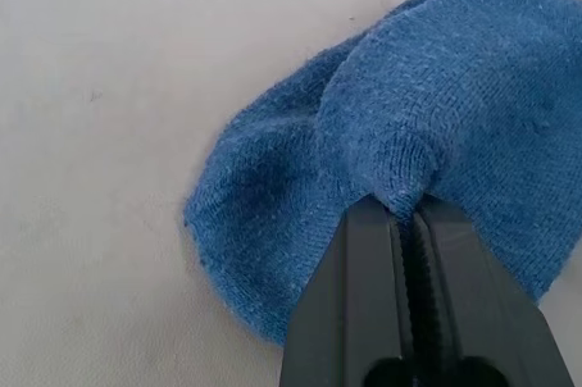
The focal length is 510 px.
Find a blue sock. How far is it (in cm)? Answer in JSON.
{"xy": [495, 99], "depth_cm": 12.9}
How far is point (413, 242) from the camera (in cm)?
8.1
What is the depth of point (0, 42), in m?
0.136
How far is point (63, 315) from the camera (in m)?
0.107
